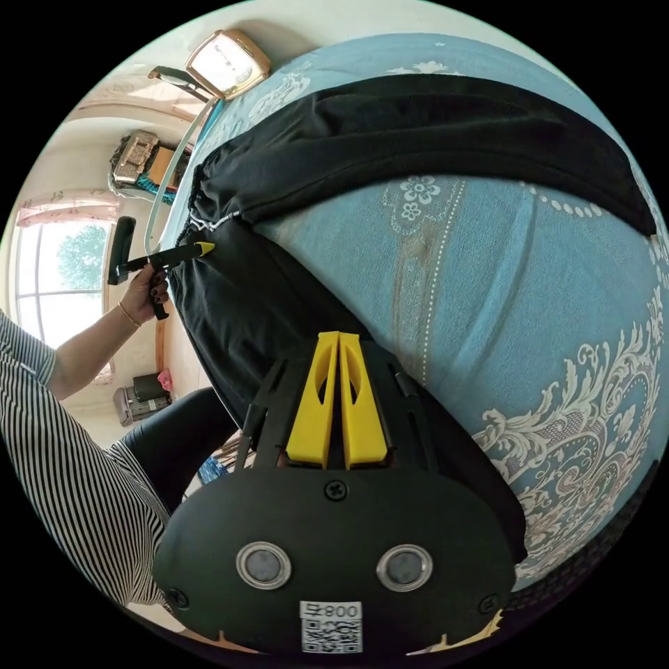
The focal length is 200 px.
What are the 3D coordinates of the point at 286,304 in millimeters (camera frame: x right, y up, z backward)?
(-62, 47, -238)

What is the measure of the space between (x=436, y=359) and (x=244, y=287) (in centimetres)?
27.7

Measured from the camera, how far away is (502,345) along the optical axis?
0.13 meters

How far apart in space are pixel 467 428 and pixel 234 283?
371 mm

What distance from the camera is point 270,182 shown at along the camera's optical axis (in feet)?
0.78

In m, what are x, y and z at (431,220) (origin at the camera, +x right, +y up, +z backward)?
(0.090, 0.116, -0.154)

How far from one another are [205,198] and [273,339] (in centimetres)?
48.7

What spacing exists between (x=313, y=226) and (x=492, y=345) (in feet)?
0.78

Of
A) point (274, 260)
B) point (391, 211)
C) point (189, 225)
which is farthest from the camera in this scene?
point (189, 225)

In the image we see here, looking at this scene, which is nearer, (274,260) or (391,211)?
(391,211)

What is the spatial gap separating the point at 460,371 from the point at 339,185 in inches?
9.56

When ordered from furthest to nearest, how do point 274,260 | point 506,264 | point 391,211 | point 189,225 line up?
point 189,225, point 274,260, point 391,211, point 506,264

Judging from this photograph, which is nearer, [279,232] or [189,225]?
[279,232]

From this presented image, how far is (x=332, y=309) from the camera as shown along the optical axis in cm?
20.8

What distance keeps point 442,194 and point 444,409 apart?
0.21m

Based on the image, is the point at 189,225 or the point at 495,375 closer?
the point at 495,375

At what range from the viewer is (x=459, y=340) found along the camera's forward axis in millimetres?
153

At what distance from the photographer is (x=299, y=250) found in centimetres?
23.7

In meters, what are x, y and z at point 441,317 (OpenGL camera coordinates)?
(0.093, 0.022, -0.159)

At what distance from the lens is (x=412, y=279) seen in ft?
0.56

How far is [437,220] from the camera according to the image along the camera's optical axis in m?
0.15

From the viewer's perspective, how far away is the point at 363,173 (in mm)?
174

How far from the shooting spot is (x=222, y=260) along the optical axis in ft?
1.02
